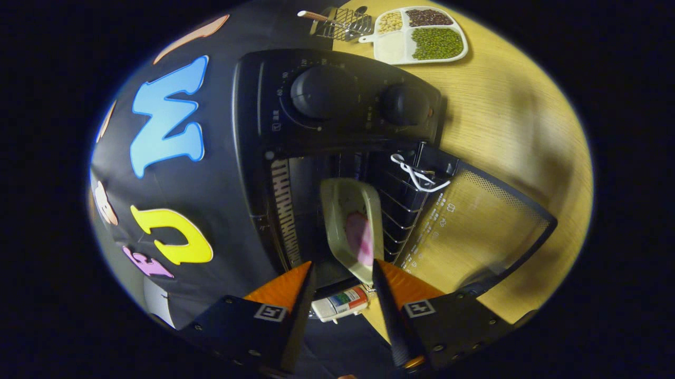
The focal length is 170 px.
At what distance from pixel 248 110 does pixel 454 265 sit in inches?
9.53

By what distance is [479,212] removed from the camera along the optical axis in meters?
0.115

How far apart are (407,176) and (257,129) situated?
0.120 meters

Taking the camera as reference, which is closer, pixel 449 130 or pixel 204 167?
pixel 449 130

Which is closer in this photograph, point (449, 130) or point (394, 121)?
point (394, 121)

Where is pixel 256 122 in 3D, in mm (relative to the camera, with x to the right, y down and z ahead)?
(-44, -43, 75)

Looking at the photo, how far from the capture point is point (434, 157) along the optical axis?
4.95 inches

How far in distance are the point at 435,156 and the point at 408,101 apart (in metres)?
0.060

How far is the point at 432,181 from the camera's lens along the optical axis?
114 millimetres

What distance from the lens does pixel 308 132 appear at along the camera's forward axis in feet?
0.295

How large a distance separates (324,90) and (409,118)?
66 millimetres

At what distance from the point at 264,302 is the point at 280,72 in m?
0.146

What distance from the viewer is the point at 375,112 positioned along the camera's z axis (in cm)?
9.8

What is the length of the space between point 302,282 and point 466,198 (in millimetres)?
163

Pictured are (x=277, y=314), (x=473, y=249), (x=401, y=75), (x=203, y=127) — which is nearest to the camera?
(x=277, y=314)

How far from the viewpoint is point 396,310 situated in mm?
66

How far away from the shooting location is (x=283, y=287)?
9.5cm

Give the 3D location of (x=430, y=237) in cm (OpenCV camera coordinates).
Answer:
(10.8, 5.9, 17.3)

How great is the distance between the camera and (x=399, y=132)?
11.7 centimetres

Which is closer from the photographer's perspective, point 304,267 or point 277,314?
point 277,314

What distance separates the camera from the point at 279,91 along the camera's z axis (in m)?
0.069

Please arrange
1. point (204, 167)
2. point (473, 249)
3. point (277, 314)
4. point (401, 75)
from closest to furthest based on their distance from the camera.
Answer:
point (277, 314), point (401, 75), point (473, 249), point (204, 167)

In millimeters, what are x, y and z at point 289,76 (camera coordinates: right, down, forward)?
(-26, -71, 66)
